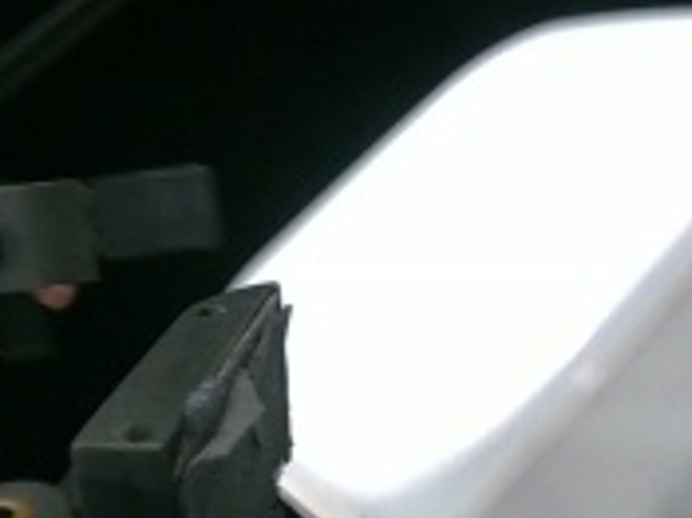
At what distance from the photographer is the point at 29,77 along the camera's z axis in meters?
1.072

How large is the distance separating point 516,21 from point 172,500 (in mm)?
1415

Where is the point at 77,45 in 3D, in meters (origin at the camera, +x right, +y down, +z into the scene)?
(-0.316, -0.254, 1.093)

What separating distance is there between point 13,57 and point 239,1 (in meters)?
0.292

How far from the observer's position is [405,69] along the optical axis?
1323mm

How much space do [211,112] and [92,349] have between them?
1.121ft

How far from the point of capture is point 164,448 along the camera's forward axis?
78 millimetres

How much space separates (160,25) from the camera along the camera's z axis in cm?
113.8

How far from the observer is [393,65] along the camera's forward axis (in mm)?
1312

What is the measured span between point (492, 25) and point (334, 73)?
300mm

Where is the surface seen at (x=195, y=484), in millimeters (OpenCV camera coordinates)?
(-14, 21, 83)

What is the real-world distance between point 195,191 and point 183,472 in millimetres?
191

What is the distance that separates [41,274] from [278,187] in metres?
1.036

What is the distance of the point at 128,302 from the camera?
1122mm

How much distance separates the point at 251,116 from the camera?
1206 mm

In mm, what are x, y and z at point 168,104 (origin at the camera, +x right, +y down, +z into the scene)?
(-223, -196, 1153)

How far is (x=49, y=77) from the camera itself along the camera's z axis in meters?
1.086

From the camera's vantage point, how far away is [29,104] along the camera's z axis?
1078 mm
